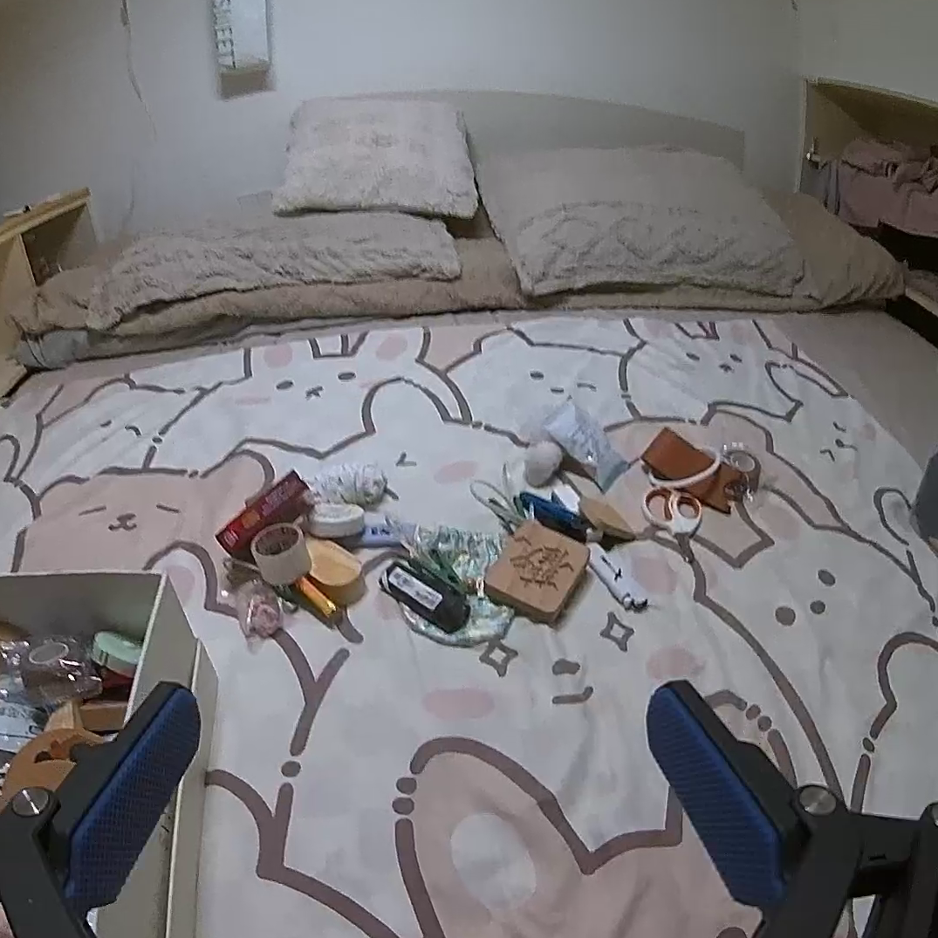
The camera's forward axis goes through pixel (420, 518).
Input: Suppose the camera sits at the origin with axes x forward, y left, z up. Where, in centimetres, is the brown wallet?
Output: (51.0, -25.9, 8.0)
